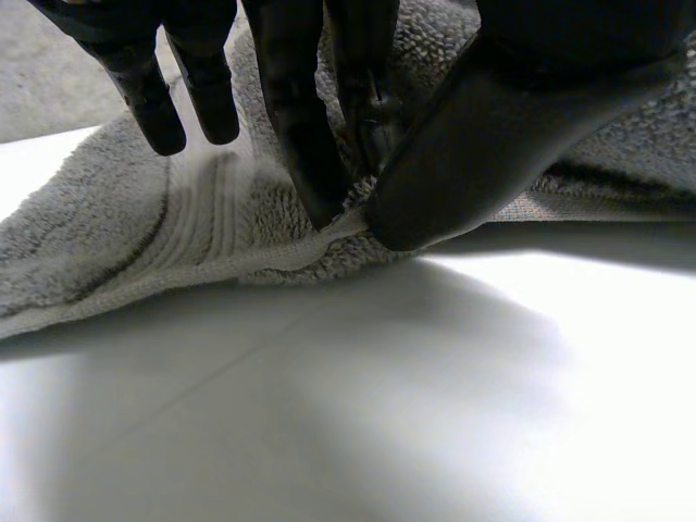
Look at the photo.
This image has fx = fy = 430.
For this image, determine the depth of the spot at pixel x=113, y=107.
The camera depth at the spot at pixel x=113, y=107 is 54.2 centimetres.
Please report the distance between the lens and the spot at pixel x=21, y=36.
The camera sees the spot at pixel x=21, y=36 at a depth of 45.9 centimetres.
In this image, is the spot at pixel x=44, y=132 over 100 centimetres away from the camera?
No
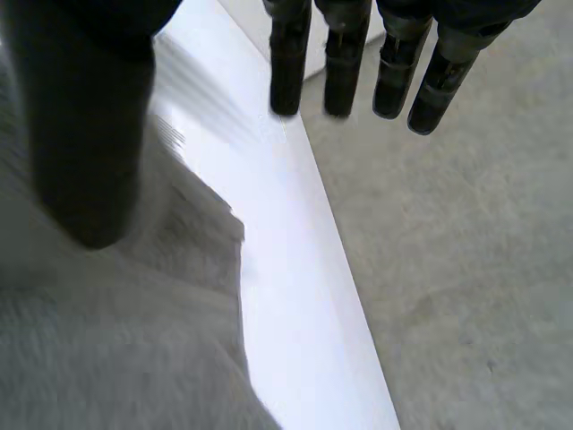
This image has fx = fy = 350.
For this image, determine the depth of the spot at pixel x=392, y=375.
The camera depth at the spot at pixel x=392, y=375 is 60.4 centimetres.
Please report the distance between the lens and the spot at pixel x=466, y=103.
The camera sees the spot at pixel x=466, y=103 at a depth of 67.9 centimetres.
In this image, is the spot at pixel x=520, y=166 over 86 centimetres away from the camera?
No
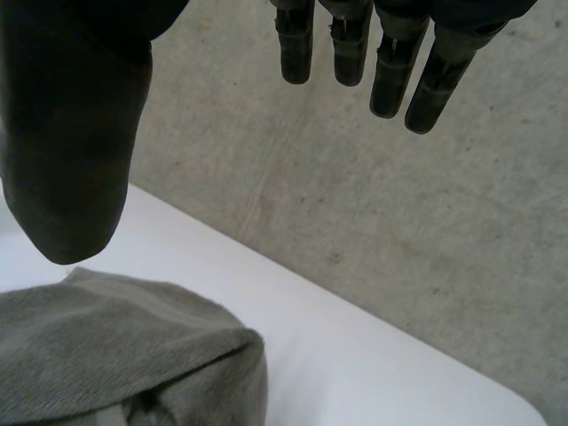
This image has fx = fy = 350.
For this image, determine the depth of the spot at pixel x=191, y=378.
The camera depth at the spot at pixel x=191, y=378 is 30.0 centimetres.
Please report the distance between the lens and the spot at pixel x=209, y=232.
The camera sees the spot at pixel x=209, y=232 at a depth of 77.6 centimetres.
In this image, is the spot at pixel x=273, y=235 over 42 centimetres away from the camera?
Yes
